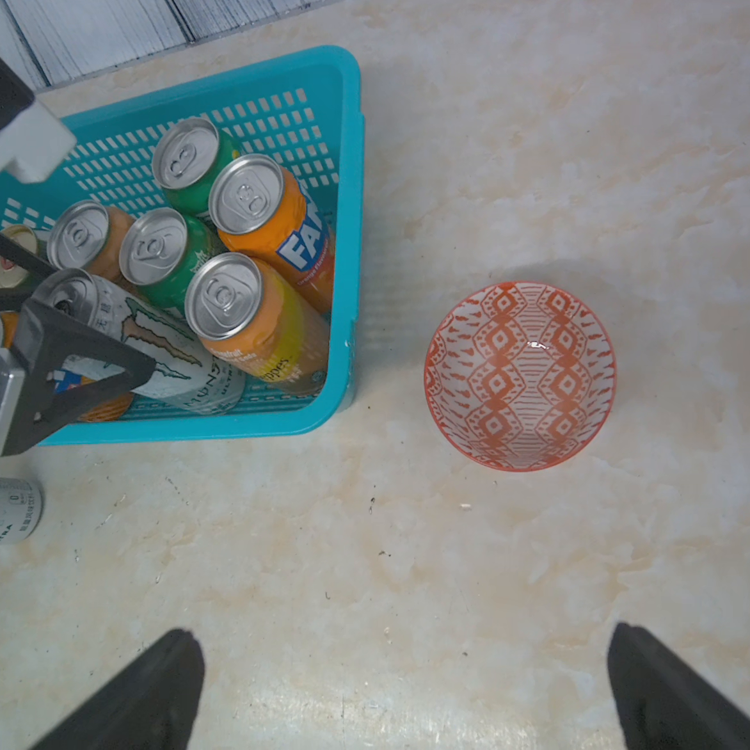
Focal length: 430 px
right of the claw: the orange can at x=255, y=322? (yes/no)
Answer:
no
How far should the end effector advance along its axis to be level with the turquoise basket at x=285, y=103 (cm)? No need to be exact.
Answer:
Approx. 33 centimeters.
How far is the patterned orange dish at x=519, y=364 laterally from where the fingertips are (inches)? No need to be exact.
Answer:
Approximately 3 inches to the right.
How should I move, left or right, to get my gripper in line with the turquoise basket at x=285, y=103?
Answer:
Looks like left.
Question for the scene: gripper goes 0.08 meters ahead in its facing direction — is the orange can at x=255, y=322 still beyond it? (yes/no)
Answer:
yes
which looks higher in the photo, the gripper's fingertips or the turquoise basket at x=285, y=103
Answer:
The turquoise basket at x=285, y=103 is higher in the photo.
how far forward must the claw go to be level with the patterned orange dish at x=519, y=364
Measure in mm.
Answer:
221 millimeters or so.
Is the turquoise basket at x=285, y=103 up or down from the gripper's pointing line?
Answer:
Move the gripper up.
